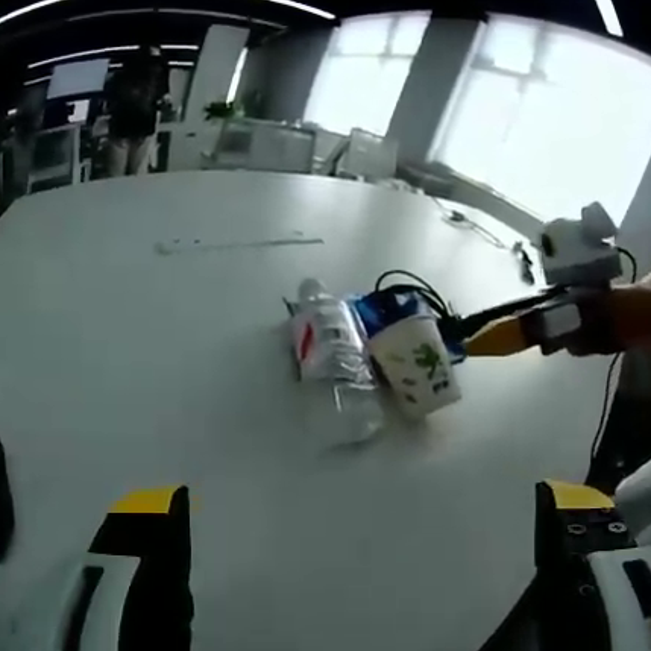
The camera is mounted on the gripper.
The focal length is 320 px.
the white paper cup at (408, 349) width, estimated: 2.2 in
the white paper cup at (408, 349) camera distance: 10.6 in
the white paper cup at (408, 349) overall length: 3.1 in
